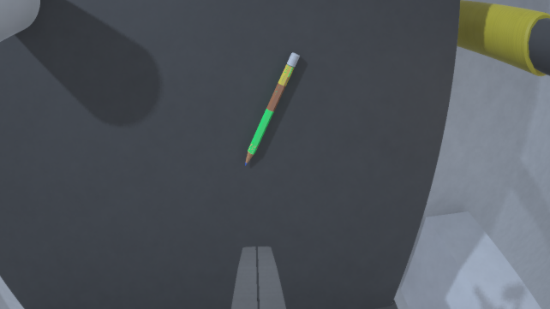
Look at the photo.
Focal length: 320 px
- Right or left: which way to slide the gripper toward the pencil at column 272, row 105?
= right
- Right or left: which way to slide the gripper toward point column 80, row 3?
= left
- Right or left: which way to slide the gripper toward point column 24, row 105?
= left
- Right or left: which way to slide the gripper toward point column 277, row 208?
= right
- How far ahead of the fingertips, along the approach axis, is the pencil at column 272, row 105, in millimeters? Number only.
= 226
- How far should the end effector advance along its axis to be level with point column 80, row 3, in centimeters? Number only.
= 22.9
